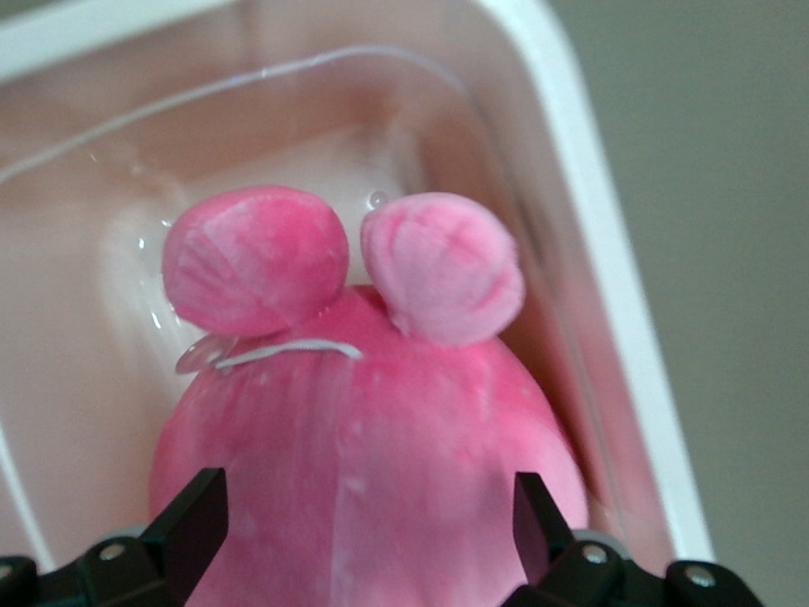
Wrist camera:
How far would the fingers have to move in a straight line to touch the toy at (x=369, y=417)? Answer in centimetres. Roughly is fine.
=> The toy at (x=369, y=417) lies roughly 2 cm from the fingertips.
